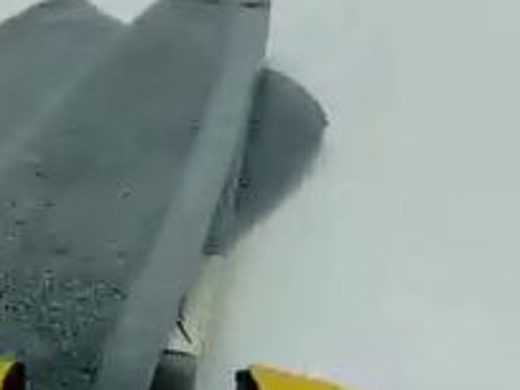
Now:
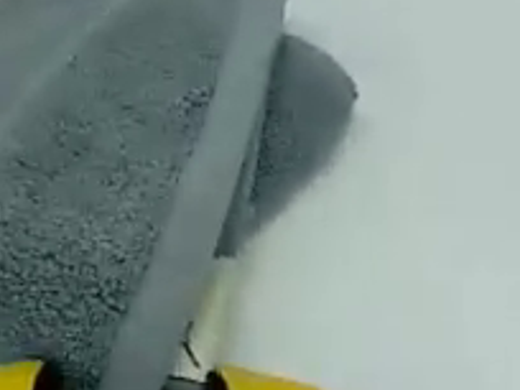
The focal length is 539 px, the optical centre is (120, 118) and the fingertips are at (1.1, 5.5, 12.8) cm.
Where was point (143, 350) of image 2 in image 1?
[135, 350]
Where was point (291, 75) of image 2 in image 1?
[270, 104]
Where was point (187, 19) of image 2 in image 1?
[182, 52]
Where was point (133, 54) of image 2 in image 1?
[136, 82]
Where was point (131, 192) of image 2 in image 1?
[131, 205]
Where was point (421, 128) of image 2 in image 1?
[387, 153]
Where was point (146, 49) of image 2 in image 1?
[147, 78]
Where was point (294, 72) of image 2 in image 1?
[272, 102]
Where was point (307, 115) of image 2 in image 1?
[282, 140]
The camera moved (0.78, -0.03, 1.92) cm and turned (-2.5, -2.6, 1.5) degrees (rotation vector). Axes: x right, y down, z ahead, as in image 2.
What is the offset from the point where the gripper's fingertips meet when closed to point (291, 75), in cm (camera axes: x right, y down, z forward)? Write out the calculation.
Match in image 1: (270, 104)
Lens distortion: small
Corrected for the turn = (270, 104) rotated by (2.5, 2.6, -1.5) degrees = (296, 76)
Parallax in x = 296 - 291 = 5 px, too small to triangulate
Estimated depth: about 17.5 cm
Right of the camera: about 5.8 cm
Down from the camera: about -1.5 cm
From the fingertips = (right, down, depth) - fingertips = (5.8, -1.5, 17.5) - (1.1, 5.5, 12.8) = (4.7, -7.0, 4.7) cm
Would the fingertips close on that exact spot? no
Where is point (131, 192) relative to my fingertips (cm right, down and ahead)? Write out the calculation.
Match in image 1: (131, 205)
Lens distortion: small
Corrected for the turn = (131, 205) rotated by (2.5, 2.6, -1.5) degrees = (157, 181)
Parallax in x = 157 - 131 = 26 px
Pixels from centre = 157 - 120 = 37 px
Depth = (focal length * move right - pixels from centre * move ahead) / parallax = (539 * 0.78 - 37 * 1.92) / 26 = (420.42 - 71.04) / 26 = 349.38 / 26 = 13.4 cm
Right of the camera = (x - centre x) * depth / focal length = (131 - 120) * 13.4 / 539 = 0.3 cm
Down from the camera = (y - centre y) * depth / focal length = (192 - 118) * 13.4 / 539 = 1.8 cm
From the fingertips = (right, down, depth) - fingertips = (0.3, 1.8, 13.4) - (1.1, 5.5, 12.8) = (-0.8, -3.7, 0.6) cm
Would the fingertips close on that exact spot? no
